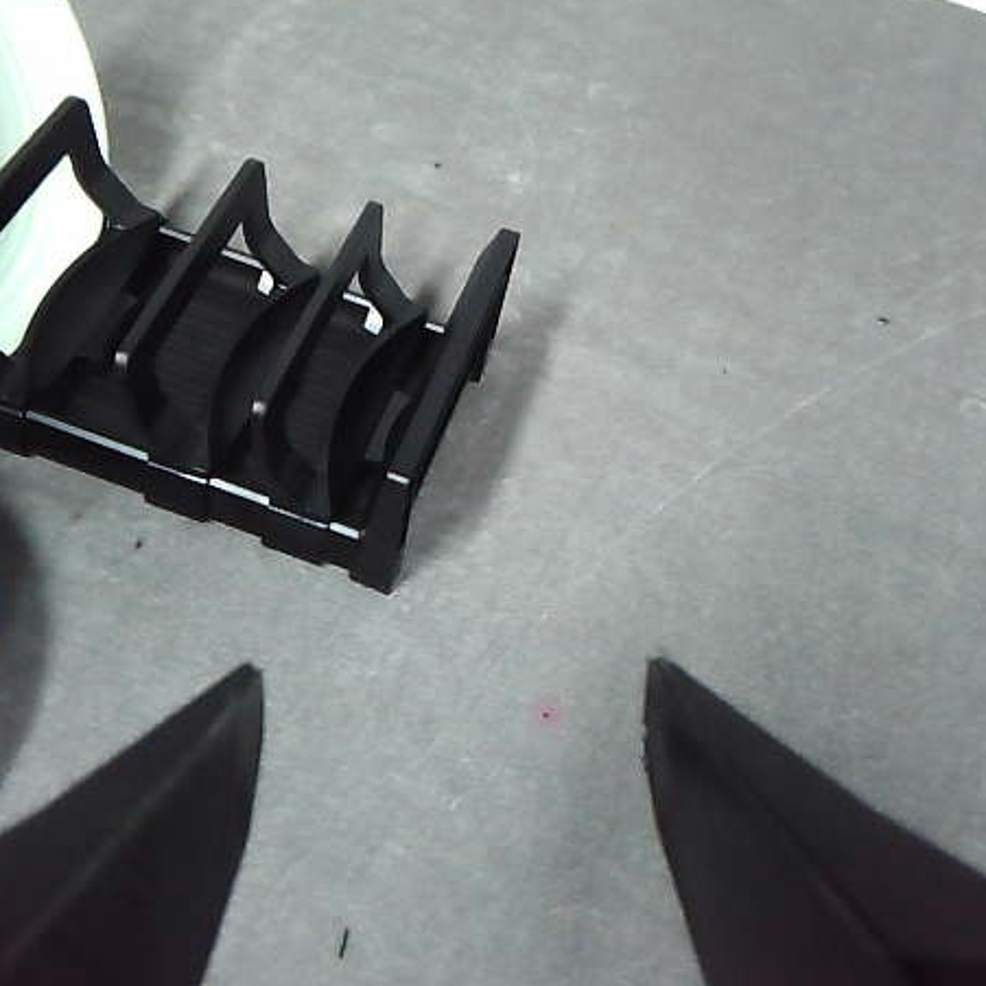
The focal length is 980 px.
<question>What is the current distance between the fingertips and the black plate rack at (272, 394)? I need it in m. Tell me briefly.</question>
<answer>Estimated at 0.202 m.</answer>
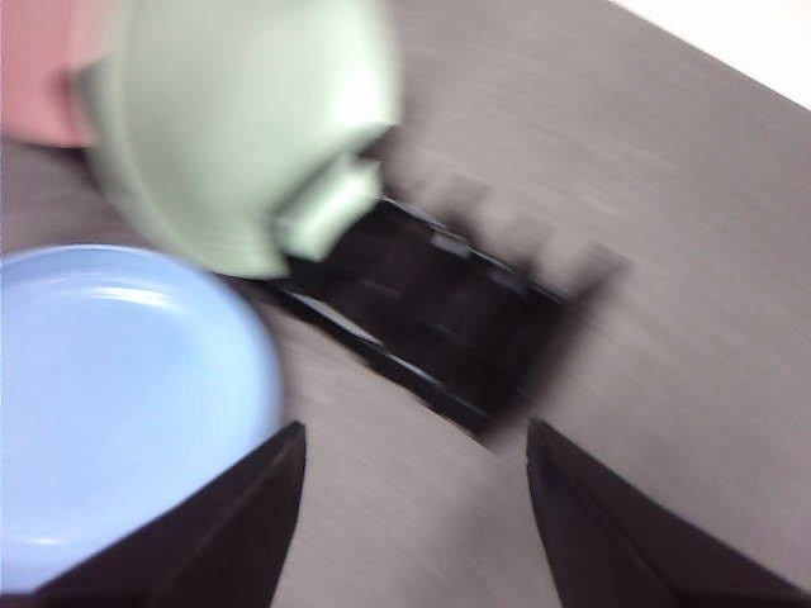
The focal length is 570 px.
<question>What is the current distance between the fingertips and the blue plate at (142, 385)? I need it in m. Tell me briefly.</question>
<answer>Estimated at 0.245 m.</answer>
